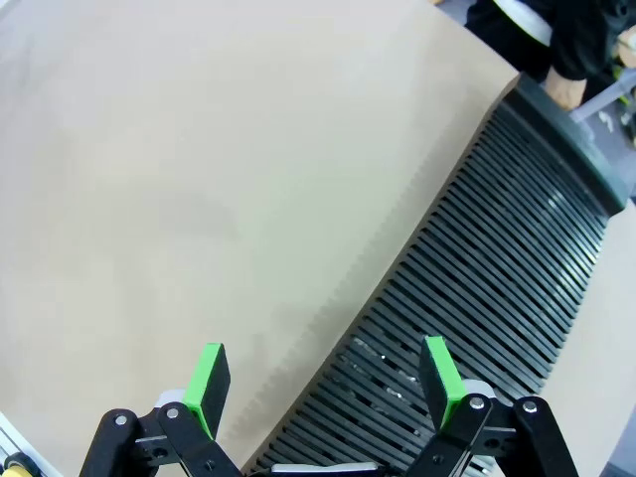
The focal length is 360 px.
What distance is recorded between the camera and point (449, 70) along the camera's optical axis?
312 mm

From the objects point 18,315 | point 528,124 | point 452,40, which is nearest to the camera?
point 18,315

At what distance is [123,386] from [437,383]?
227 millimetres

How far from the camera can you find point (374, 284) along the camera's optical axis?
0.267 m

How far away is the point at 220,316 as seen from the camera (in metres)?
0.246

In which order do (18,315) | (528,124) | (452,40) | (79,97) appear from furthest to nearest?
(452,40) > (528,124) > (79,97) > (18,315)

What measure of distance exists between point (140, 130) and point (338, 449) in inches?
11.27

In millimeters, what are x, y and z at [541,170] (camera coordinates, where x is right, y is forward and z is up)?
(208, 286, 70)

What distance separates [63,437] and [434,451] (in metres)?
0.291

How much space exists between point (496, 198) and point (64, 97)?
392 millimetres

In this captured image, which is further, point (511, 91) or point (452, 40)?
point (452, 40)

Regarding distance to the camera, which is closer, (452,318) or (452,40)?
(452,318)

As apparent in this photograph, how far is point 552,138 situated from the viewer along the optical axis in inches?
11.11

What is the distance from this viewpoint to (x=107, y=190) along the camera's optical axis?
24.7 cm

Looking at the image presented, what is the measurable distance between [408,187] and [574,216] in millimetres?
176

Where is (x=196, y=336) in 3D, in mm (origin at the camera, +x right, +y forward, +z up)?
(-87, 241, -65)

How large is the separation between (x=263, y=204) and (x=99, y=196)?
0.133 meters

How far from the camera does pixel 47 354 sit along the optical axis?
0.219 metres

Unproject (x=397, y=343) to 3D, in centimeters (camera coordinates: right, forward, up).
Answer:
(5.5, 24.1, -6.8)

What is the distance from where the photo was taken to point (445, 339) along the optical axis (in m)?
0.246

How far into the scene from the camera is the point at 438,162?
292 mm

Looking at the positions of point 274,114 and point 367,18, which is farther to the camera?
point 367,18

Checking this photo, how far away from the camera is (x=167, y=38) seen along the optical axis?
0.897ft
